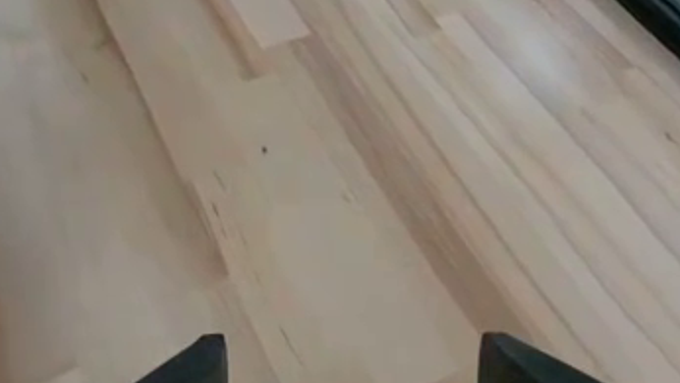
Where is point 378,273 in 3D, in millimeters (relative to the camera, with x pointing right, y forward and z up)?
(22, 373, -49)

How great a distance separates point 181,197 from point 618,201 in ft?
0.918

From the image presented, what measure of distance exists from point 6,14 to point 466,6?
0.352 metres

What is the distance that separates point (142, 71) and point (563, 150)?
0.295 m

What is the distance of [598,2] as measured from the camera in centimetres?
55.2

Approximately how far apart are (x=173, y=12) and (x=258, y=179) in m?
0.170

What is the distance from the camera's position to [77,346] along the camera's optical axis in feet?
1.065

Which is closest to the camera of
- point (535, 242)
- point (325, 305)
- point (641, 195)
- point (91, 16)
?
point (325, 305)

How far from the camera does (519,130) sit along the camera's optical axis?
45.4 centimetres

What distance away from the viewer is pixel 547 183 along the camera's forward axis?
42.9cm

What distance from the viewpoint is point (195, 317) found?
343 mm

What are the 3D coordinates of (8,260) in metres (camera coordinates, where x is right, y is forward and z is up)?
(-0.189, 0.350, -0.039)

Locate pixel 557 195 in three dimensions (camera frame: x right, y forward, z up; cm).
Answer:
(13.9, 42.3, -0.4)

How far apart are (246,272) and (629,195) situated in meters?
0.256

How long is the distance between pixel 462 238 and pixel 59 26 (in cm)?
32.6

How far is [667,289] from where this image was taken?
0.389m

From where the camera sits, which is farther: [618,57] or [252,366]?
[618,57]

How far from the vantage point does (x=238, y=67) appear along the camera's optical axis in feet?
1.515

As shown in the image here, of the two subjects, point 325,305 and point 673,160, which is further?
point 673,160

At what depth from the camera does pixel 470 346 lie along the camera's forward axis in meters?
0.351

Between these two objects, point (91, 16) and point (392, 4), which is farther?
point (392, 4)

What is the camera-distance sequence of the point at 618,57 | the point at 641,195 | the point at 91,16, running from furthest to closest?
the point at 618,57 > the point at 91,16 > the point at 641,195

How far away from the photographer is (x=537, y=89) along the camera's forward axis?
48.1cm
